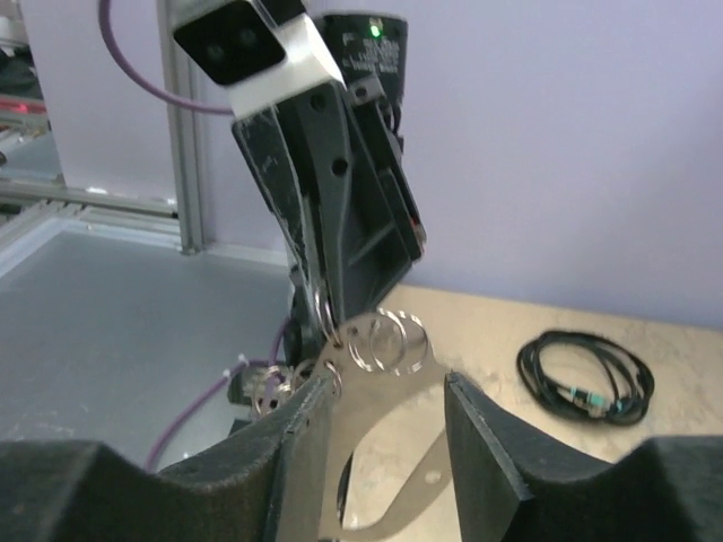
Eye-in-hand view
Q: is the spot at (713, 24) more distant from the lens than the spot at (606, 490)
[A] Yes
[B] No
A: [A] Yes
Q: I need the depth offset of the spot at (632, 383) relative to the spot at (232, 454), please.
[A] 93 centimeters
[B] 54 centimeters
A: [B] 54 centimeters
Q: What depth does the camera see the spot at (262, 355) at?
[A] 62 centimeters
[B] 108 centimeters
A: [A] 62 centimeters
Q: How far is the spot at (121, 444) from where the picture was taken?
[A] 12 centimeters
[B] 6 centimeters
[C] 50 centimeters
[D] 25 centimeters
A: [C] 50 centimeters
